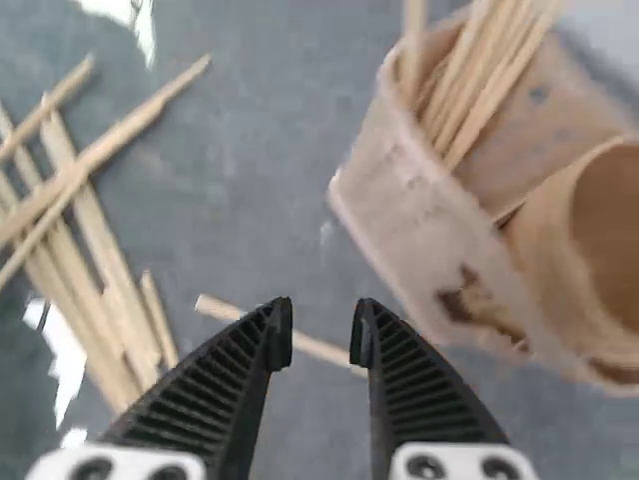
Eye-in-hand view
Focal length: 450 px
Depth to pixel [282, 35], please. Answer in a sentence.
From where the picture was taken, pixel [282, 35] is about 33.6cm away.
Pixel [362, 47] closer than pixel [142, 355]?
no
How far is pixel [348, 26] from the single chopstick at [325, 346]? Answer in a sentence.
Taking depth into account, pixel [348, 26] and the single chopstick at [325, 346] are 23.5cm apart.
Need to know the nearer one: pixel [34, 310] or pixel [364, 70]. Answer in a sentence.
Of pixel [34, 310] and pixel [364, 70], the one in front from the camera's view is pixel [34, 310].
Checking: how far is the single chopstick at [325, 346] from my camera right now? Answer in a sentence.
Relative to the camera, the single chopstick at [325, 346] sits at a depth of 30.1cm.
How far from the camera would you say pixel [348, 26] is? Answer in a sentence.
Pixel [348, 26] lies at roughly 34.3cm from the camera.
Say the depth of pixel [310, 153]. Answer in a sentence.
The distance from the camera to pixel [310, 153] is 32.2cm.
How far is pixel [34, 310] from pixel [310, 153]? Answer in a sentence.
Going straight from pixel [34, 310] to pixel [310, 153] covers 20.5cm.
